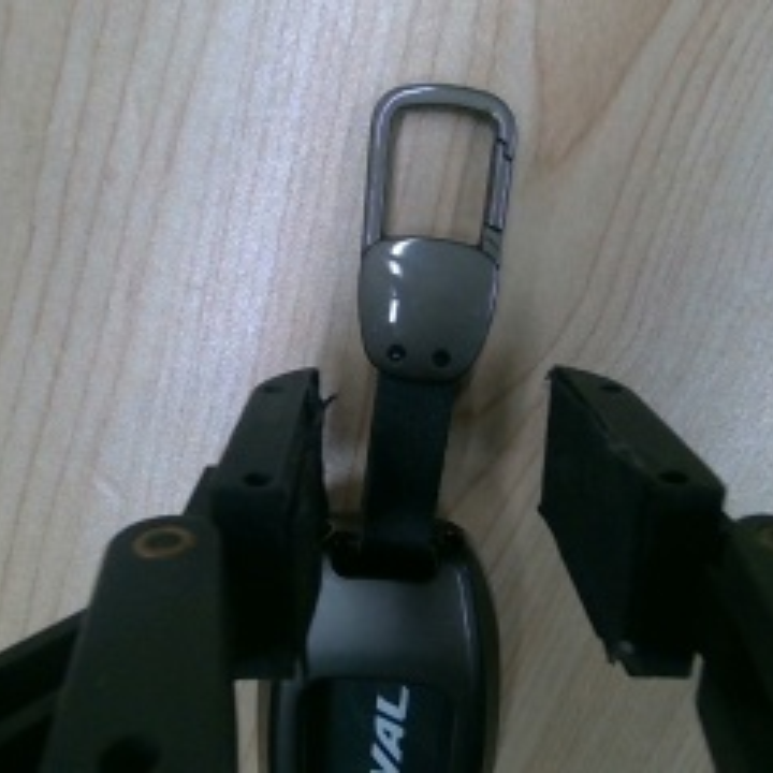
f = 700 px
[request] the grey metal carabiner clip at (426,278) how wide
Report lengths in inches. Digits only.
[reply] 0.8
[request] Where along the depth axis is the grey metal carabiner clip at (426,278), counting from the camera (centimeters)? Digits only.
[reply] 10.2
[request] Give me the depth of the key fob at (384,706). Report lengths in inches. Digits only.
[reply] 4.6
